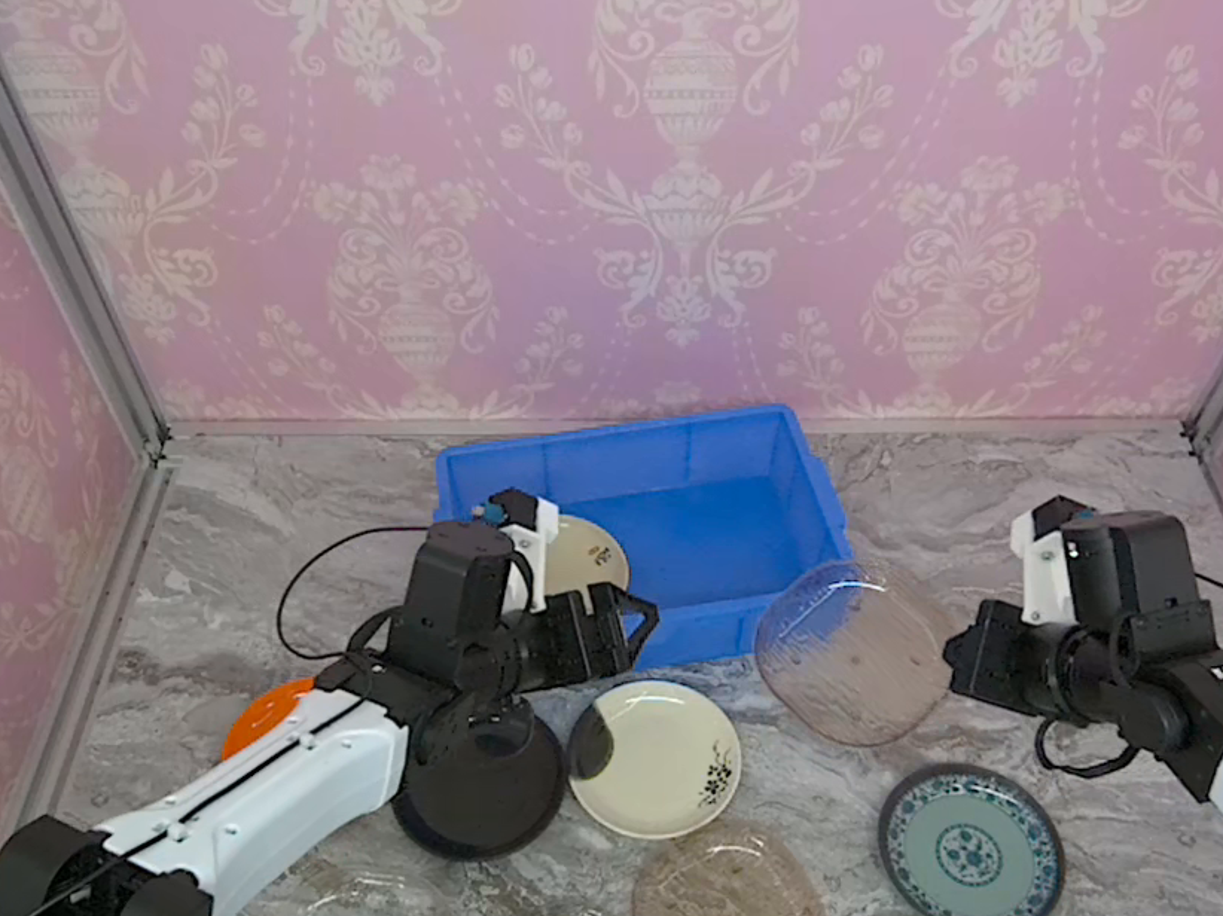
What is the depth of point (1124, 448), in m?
1.222
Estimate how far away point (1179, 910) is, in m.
0.892
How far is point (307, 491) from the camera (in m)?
1.189
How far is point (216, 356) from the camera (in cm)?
120.8
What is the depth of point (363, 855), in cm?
92.6
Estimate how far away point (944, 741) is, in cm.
99.0
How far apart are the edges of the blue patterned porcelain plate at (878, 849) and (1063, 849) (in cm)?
15.1
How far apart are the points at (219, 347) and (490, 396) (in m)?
0.295
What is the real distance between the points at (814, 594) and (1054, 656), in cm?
21.7
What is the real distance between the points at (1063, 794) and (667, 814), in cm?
34.6
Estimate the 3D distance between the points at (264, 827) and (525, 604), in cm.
30.2
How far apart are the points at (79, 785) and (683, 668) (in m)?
0.547
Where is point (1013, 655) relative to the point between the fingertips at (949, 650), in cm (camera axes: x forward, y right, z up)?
-10.7, 1.0, 0.8
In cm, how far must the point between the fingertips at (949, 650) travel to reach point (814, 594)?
11.0
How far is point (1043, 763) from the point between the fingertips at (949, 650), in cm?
13.7
